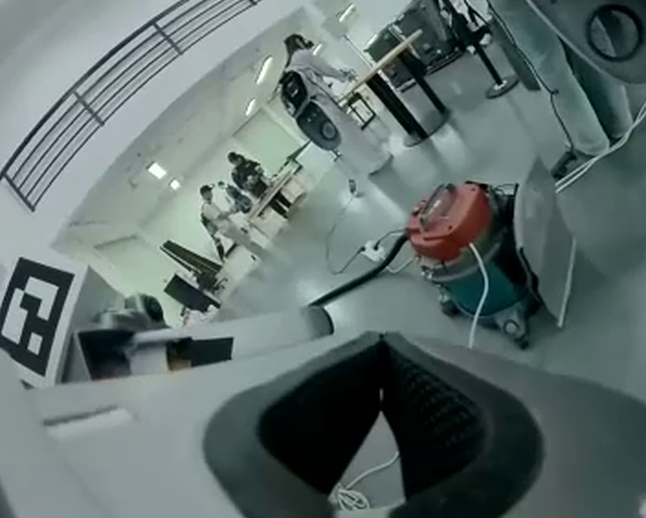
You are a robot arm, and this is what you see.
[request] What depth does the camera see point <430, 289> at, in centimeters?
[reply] 113.1 cm
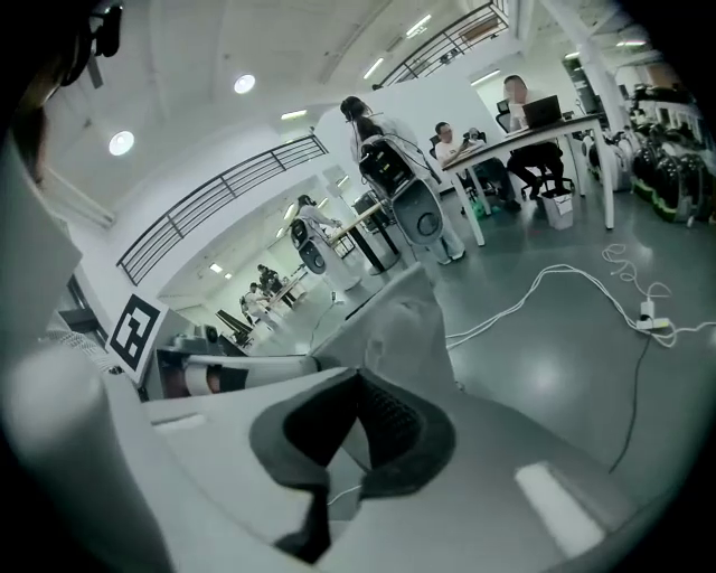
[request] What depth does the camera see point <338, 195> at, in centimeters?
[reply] 381.8 cm
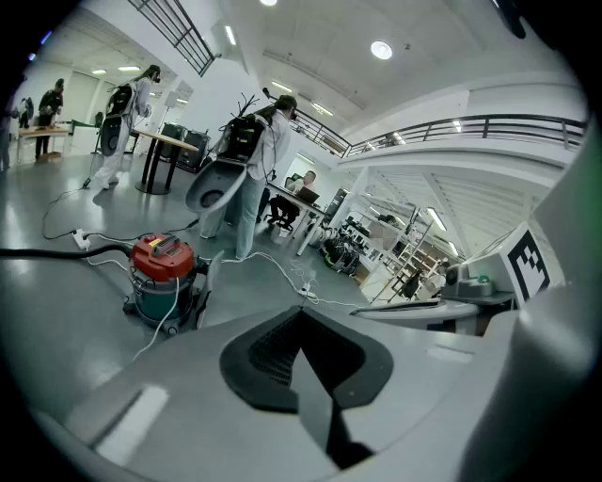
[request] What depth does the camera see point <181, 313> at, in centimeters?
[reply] 52.4 cm
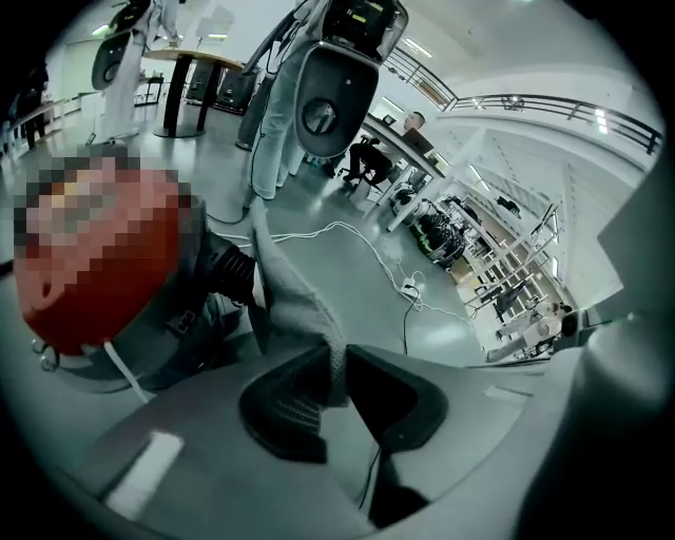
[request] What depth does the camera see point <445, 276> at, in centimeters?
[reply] 179.3 cm
